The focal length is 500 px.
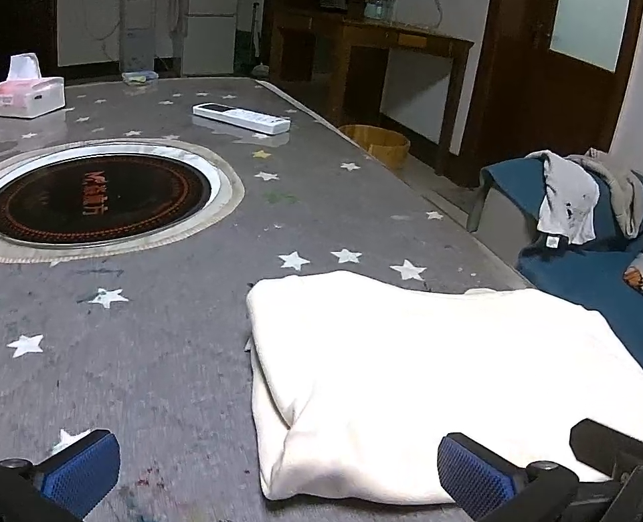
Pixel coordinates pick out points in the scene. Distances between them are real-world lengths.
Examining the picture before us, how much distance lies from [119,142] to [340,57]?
1.718m

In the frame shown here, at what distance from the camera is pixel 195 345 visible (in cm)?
29.0

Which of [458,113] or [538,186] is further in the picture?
[458,113]

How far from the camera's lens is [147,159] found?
0.565 metres

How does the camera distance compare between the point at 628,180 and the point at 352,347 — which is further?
the point at 628,180

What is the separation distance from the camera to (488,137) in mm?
2455

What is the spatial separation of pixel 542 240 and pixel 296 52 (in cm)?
334.4

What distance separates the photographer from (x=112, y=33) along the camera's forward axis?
13.459 feet

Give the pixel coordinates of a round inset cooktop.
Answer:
[96, 200]

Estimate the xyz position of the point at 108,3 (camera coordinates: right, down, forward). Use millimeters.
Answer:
(-1930, -2498, 3936)

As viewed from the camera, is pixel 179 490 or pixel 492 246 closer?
pixel 179 490

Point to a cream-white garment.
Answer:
(444, 373)

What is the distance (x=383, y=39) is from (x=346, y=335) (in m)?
2.170

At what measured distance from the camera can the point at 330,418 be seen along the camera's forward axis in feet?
0.698

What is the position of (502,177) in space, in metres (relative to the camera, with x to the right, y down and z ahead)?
(0.469, -0.223, 1.223)

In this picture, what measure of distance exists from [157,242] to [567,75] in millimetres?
2350

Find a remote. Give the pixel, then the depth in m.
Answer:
(241, 117), 0.691 m

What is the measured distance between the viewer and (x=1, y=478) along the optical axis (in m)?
0.076

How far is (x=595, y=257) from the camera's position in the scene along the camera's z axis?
4.014 ft

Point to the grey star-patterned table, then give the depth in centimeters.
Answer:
[116, 353], 27.1 centimeters

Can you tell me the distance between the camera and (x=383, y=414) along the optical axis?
222 millimetres

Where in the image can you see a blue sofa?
[604,317]
